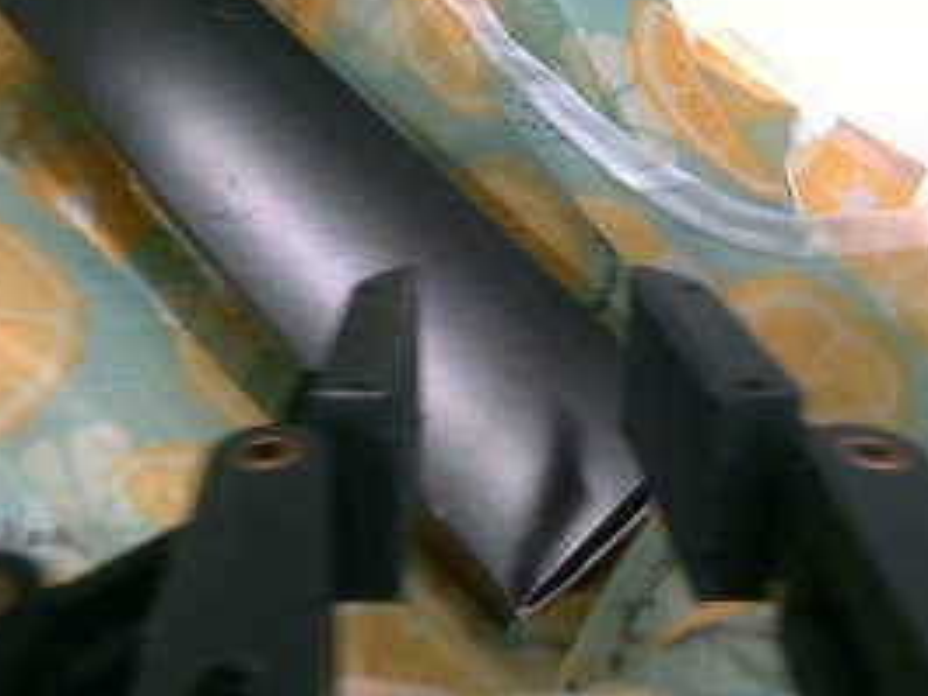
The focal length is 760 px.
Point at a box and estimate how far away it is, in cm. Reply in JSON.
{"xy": [299, 190], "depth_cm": 15.9}
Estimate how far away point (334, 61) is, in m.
0.197
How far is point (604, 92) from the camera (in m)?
0.146
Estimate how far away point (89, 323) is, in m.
0.139
